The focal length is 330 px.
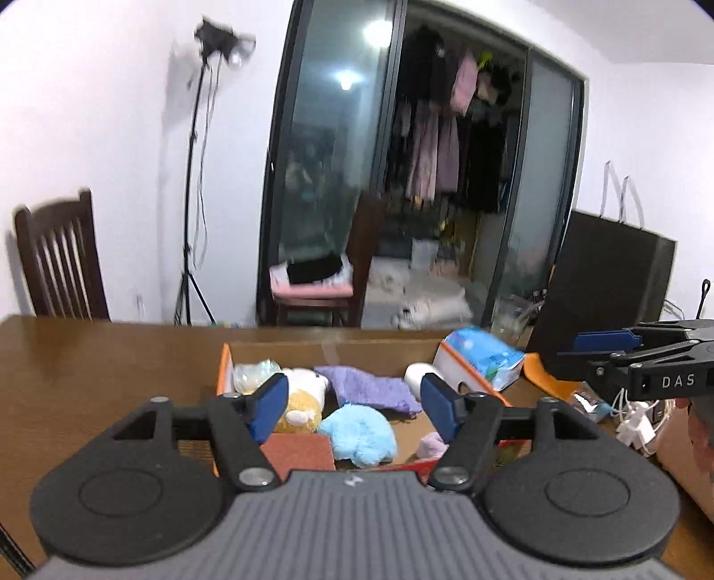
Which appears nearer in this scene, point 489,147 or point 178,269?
point 178,269

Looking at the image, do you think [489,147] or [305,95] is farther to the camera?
[489,147]

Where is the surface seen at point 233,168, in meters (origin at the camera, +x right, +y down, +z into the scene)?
(-0.641, -0.677, 1.563)

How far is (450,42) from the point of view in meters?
2.019

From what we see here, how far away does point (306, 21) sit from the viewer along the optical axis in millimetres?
1405

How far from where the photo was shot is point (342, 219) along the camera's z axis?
202.2 centimetres

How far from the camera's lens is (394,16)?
149.2 cm

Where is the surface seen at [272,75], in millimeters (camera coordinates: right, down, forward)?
(-439, -1175, 1433)

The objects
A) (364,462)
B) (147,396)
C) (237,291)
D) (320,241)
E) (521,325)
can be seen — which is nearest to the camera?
(364,462)

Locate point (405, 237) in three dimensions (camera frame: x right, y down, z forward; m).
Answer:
(0.550, -0.675, 3.643)

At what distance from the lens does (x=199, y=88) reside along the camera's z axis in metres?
1.206

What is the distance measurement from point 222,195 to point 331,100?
0.826m

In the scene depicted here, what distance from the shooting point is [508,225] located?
2210mm

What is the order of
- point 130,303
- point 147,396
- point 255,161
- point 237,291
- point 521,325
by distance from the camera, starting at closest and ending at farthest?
point 147,396 → point 521,325 → point 130,303 → point 255,161 → point 237,291

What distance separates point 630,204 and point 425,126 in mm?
1964

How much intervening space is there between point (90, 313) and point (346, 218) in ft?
5.087

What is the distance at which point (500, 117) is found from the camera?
2811 millimetres

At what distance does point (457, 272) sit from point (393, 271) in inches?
33.38

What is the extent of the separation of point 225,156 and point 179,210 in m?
0.383

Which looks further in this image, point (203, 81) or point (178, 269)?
point (178, 269)

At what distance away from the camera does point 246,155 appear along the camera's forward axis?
156.2 cm

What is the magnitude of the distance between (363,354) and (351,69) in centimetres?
182.3

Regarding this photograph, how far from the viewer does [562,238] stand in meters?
2.265
